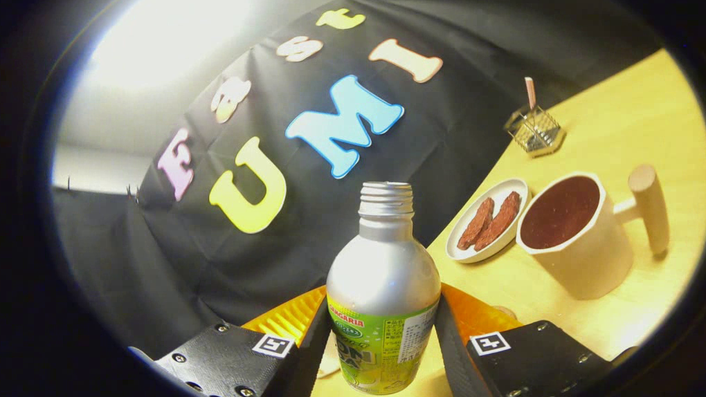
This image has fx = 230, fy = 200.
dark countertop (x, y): dark countertop not visible
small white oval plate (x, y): (455, 250)
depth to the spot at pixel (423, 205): 0.603 m
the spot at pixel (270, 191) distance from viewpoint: 0.688 m
